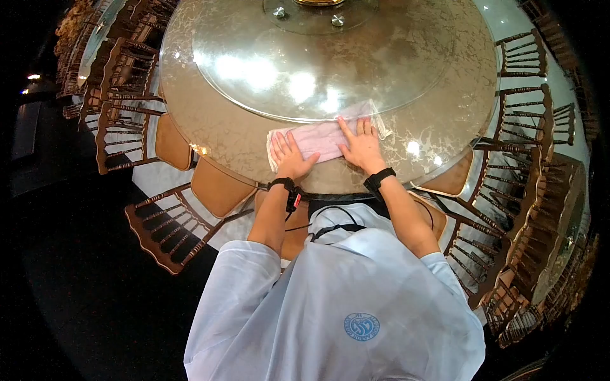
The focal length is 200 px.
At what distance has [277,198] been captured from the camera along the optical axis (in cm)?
41.3

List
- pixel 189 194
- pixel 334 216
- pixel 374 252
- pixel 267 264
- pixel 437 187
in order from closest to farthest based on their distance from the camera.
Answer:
pixel 267 264 < pixel 374 252 < pixel 334 216 < pixel 437 187 < pixel 189 194

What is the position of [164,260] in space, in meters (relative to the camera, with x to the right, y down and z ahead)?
(-0.601, 0.328, 0.617)

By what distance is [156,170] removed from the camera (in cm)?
129.9

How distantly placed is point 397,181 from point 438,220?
2.338 ft

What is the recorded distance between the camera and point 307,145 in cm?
55.7

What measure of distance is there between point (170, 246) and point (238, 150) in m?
0.559

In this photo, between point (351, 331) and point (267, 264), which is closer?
point (351, 331)

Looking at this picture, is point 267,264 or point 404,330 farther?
point 267,264

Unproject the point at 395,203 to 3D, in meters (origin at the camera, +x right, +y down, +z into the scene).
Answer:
(0.180, 0.043, 0.370)

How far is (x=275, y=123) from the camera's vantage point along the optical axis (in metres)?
0.567

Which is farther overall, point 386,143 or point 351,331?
point 386,143

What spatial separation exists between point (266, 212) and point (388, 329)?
11.76 inches

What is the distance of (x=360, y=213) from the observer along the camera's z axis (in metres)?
0.507

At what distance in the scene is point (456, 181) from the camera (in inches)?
32.47

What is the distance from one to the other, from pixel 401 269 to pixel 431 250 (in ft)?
0.237

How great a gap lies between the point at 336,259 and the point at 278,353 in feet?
0.589

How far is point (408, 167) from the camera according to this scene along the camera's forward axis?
54.7 cm

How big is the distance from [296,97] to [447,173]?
0.841 meters

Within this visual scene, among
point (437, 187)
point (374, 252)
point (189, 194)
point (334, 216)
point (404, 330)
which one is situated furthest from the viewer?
point (189, 194)

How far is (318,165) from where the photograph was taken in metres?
0.582

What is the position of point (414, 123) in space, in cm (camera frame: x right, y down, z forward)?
(32.8, -18.2, 51.9)

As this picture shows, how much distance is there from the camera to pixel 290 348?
0.491 feet
